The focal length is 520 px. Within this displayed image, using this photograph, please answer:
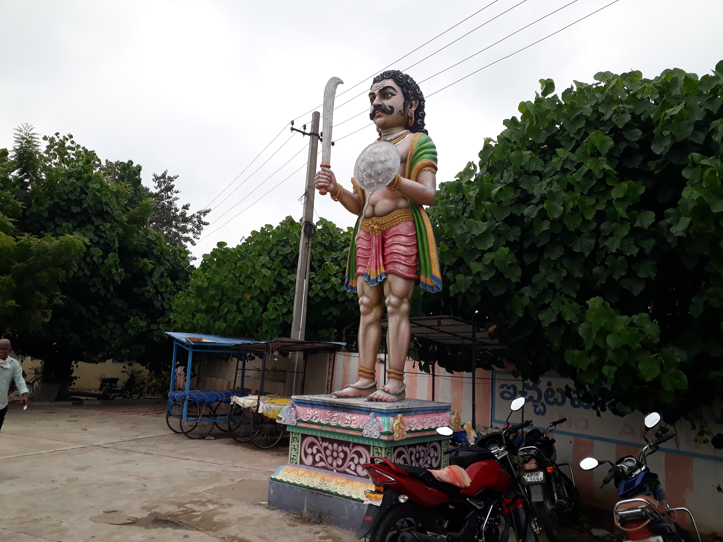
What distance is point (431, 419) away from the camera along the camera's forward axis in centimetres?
464

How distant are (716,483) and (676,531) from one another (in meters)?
2.02

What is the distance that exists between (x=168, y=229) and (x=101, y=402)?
17.1 meters

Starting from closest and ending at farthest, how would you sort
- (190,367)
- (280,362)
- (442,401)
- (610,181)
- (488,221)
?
(610,181)
(488,221)
(442,401)
(190,367)
(280,362)

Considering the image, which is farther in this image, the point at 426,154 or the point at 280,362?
the point at 280,362

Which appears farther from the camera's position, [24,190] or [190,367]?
[24,190]

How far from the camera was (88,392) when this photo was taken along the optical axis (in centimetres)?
1647

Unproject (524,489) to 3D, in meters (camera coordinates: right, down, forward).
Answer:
(1.24, 1.67, 3.96)

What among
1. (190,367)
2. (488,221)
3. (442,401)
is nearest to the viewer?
(488,221)

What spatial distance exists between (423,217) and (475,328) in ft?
4.95

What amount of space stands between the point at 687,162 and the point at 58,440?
29.4 ft

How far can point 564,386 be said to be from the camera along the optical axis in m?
5.99

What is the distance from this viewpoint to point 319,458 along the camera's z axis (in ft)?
15.2

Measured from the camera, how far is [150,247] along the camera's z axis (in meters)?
14.1

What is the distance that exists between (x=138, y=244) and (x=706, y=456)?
12782 mm

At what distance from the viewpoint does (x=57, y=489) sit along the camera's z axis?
506 cm

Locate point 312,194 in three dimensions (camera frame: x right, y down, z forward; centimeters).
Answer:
(-90, -140, 946)

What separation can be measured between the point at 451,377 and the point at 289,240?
15.3 feet

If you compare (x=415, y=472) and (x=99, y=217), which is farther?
(x=99, y=217)

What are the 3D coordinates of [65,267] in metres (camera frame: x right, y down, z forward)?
(-6.27, -0.08, 10.96)

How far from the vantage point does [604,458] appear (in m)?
5.53

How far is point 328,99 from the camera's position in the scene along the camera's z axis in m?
5.18

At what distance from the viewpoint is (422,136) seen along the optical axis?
15.9 feet
